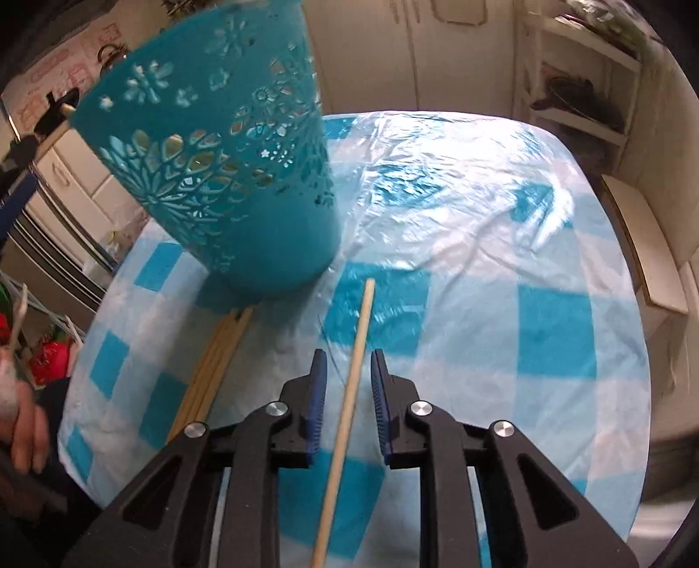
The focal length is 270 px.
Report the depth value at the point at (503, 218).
174 mm

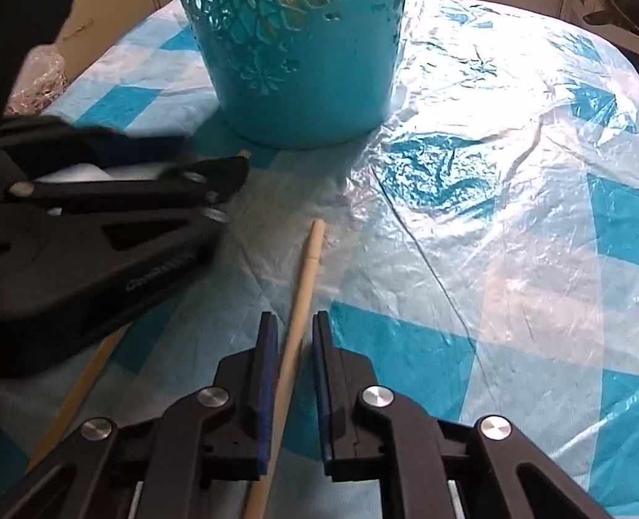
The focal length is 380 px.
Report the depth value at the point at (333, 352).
98 mm

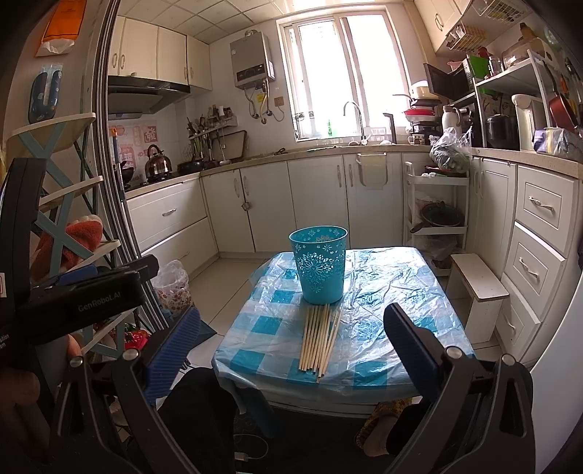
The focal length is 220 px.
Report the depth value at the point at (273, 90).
1668 mm

